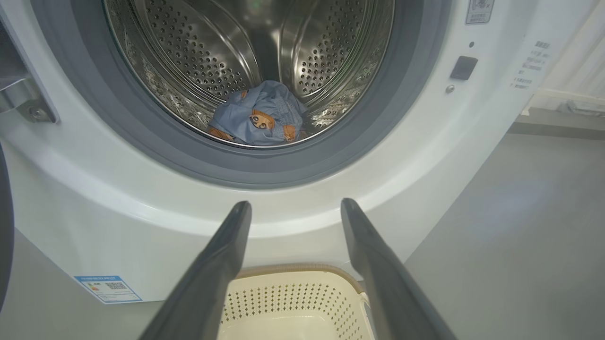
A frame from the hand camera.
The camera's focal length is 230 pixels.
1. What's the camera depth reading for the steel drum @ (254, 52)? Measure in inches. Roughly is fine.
20 inches
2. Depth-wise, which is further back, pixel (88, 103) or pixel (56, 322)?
pixel (56, 322)
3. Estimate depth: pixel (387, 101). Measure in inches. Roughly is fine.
10 inches
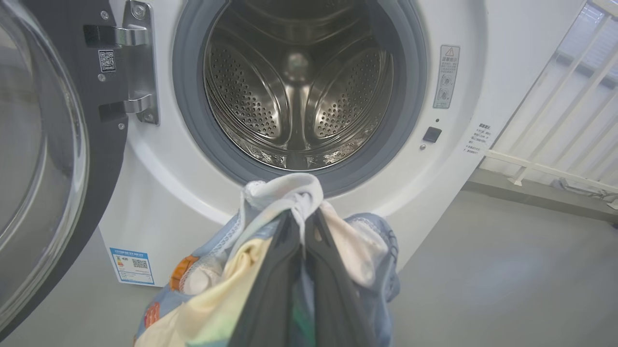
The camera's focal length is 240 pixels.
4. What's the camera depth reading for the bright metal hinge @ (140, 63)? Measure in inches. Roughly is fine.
10 inches
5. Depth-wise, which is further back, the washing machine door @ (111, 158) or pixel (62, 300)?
pixel (62, 300)
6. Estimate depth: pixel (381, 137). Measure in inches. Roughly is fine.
15 inches
